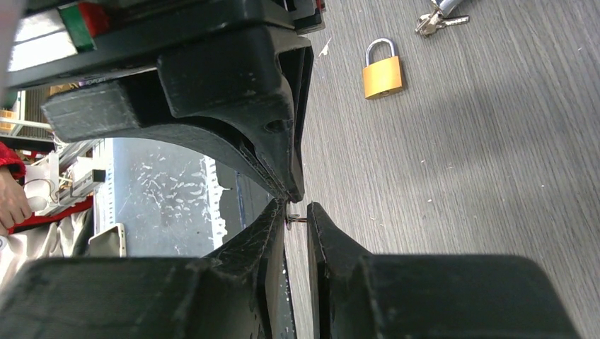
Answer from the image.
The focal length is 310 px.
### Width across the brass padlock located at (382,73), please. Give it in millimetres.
33 mm.

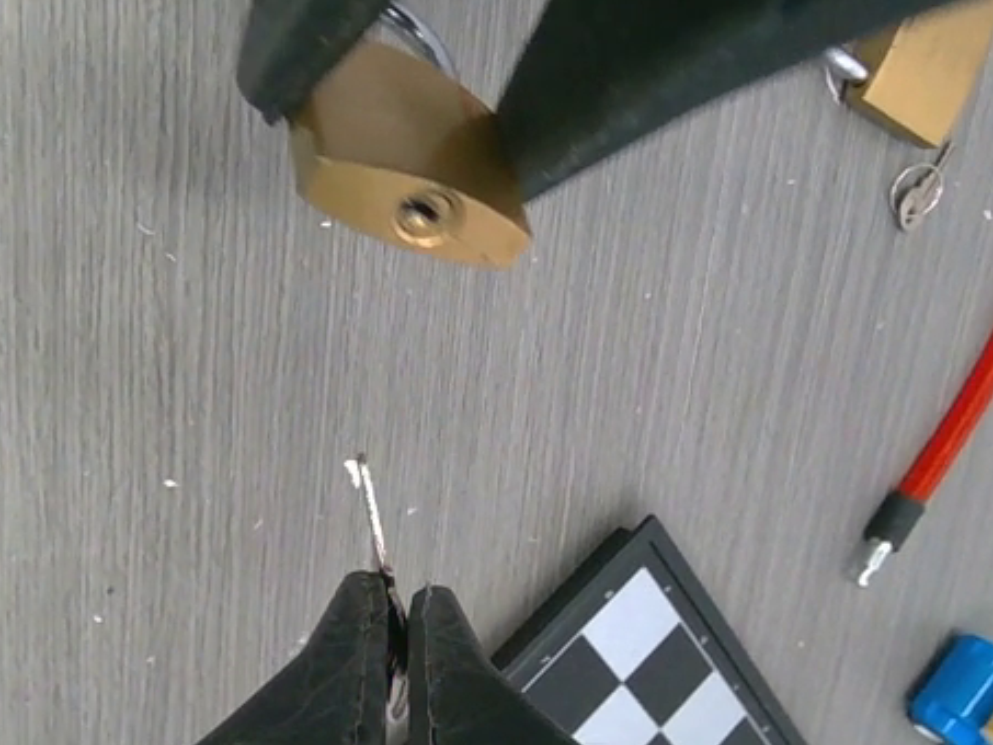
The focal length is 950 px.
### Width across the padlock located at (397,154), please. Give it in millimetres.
35 mm.

